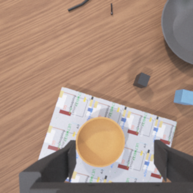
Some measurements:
Query: How far off is the bolt near [111, 9] from whoever took this picture? Reply in plain English.
Result: Relative to the camera, the bolt near [111, 9] sits at a depth of 30.6 centimetres.
Query: depth of the block near [141, 80]
Reply in plain English.
Result: In this image, the depth of the block near [141, 80] is roughly 27.5 centimetres.
Query: Estimate the camera's range to the book near [132, 128]. Reply in plain English.
Result: The depth of the book near [132, 128] is 28.2 centimetres.
Query: Tell me how far into the scene the bowl near [100, 142] sits, measured from the camera. Reply in plain English.
Result: Relative to the camera, the bowl near [100, 142] sits at a depth of 27.3 centimetres.
Query: Please report the distance between the lens and the spot at pixel [167, 12]. Reply in plain English.
Result: The spot at pixel [167, 12] lies at roughly 29.9 centimetres from the camera.
Query: Distance of the block near [141, 80] relative to the book near [132, 128]? Reply in plain English.
Result: Measured in 3D, the distance from the book near [132, 128] to the block near [141, 80] is 9.7 centimetres.
Query: Estimate the distance from the camera to the spot at pixel [73, 33]. Reply in plain English.
Result: By my estimate, the spot at pixel [73, 33] is 30.2 centimetres from the camera.
